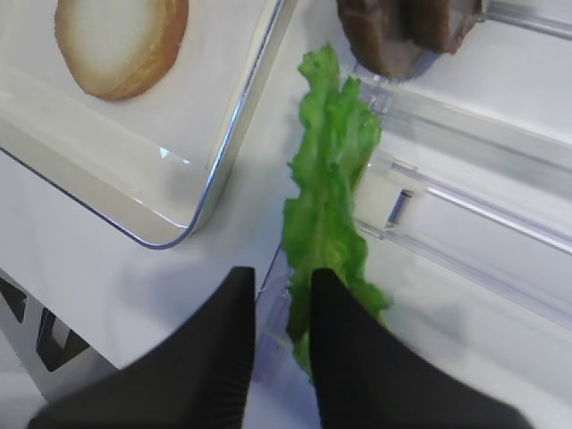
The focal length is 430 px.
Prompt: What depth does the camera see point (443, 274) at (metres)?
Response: ~0.199 m

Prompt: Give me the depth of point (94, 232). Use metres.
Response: ~0.296 m

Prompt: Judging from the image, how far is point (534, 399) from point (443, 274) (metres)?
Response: ~0.061 m

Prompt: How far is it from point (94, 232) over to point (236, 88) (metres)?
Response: ~0.142 m

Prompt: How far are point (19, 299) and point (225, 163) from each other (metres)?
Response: ~0.382 m

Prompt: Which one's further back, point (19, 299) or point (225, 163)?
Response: point (19, 299)

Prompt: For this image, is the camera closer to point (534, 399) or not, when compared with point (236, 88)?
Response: yes

